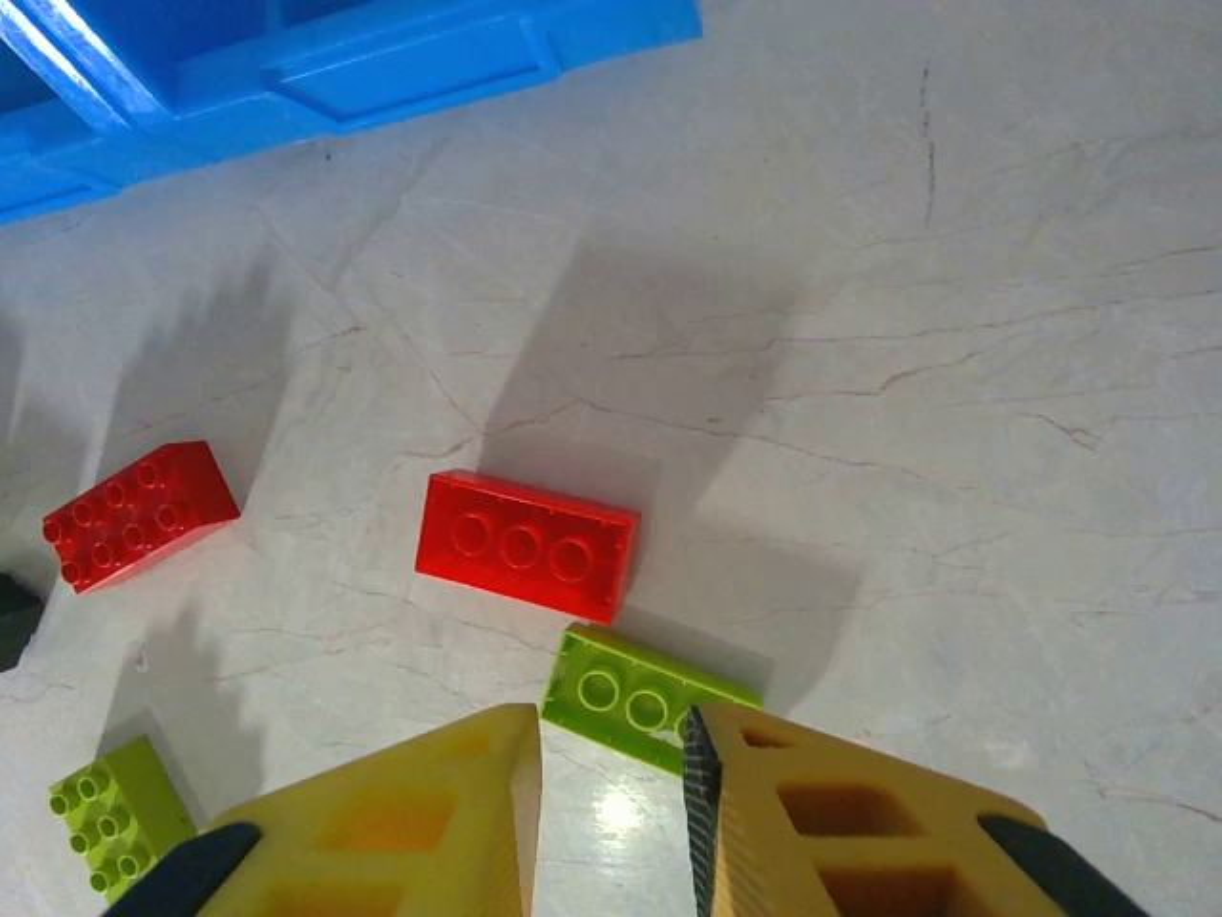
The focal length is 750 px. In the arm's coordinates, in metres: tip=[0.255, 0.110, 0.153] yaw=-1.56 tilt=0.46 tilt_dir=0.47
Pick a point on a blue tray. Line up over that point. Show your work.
Blue tray: at (125, 94)
Going straight down, the gripper lands at: (713, 552)
Gap right in the picture ~ -0.145 m
Gap up in the picture ~ 0.128 m
Picture right, in the arm's axes = (cos(yaw), sin(yaw)) = (cos(-1.56), sin(-1.56)) = (0.011, -1.000)
Picture up, in the arm's axes = (-sin(yaw), cos(yaw)) = (1.000, 0.011)
Move = gap right * picture right + gap up * picture up = -0.145 * (0.011, -1.000) + 0.128 * (1.000, 0.011) = (0.126, 0.146) m
Goal = tip + move = (0.255, 0.110) + (0.126, 0.146) = (0.381, 0.256) m
Length of the move = sqrt(0.126**2 + 0.146**2) = 0.193 m
Lined up to begin with (within 0.02 m)? 0.193 >= 0.02, so no
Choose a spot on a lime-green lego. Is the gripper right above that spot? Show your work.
Lime-green lego: at (617, 692)
Going straight down, the gripper lands at: (713, 552)
Gap right in the picture ~ -0.029 m
Gap up in the picture ~ -0.043 m
Picture right, in the arm's axes = (cos(yaw), sin(yaw)) = (cos(-1.56), sin(-1.56)) = (0.011, -1.000)
Picture up, in the arm's axes = (-sin(yaw), cos(yaw)) = (1.000, 0.011)
Move = gap right * picture right + gap up * picture up = -0.029 * (0.011, -1.000) + (-0.043) * (1.000, 0.011) = (-0.043, 0.029) m
Goal = tip + move = (0.255, 0.110) + (-0.043, 0.029) = (0.212, 0.139) m
Length of the move = sqrt((-0.043)**2 + 0.029**2) = 0.052 m
Lined up (within 0.02 m)? 0.052 >= 0.02, so no
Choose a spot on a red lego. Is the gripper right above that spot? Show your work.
Red lego: at (167, 501)
Going straight down, the gripper lands at: (713, 552)
Gap right in the picture ~ -0.186 m
Gap up in the picture ~ 0.016 m
Picture right, in the arm's axes = (cos(yaw), sin(yaw)) = (cos(-1.56), sin(-1.56)) = (0.011, -1.000)
Picture up, in the arm's axes = (-sin(yaw), cos(yaw)) = (1.000, 0.011)
Move = gap right * picture right + gap up * picture up = -0.186 * (0.011, -1.000) + 0.016 * (1.000, 0.011) = (0.014, 0.186) m
Goal = tip + move = (0.255, 0.110) + (0.014, 0.186) = (0.269, 0.296) m
Length of the move = sqrt(0.014**2 + 0.186**2) = 0.187 m
Lined up (within 0.02 m)? 0.187 >= 0.02, so no
